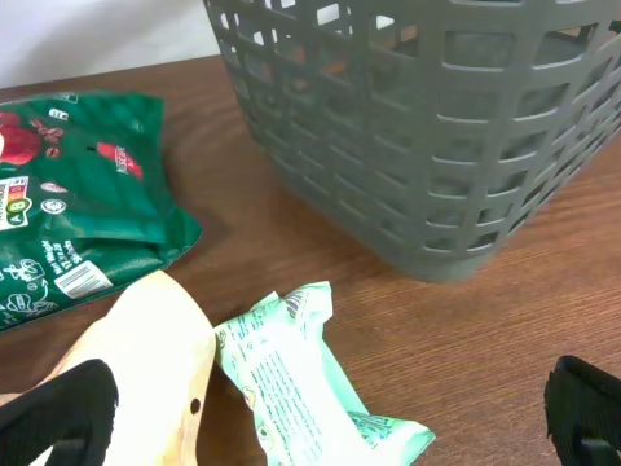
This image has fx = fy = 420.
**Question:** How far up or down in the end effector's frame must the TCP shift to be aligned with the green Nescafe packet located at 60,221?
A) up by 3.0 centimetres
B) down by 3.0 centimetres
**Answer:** B

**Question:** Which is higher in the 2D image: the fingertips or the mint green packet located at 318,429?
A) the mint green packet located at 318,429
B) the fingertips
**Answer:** B

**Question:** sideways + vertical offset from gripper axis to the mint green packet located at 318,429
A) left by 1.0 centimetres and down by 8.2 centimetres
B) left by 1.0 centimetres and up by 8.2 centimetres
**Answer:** A

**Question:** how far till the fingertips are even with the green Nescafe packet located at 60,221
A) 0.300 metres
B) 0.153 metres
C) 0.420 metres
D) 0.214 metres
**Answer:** B

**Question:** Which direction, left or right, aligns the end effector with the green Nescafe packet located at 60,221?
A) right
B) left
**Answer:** B

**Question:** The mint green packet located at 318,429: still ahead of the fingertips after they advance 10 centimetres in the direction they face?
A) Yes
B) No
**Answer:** B

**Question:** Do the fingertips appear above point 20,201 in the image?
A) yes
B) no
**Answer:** B

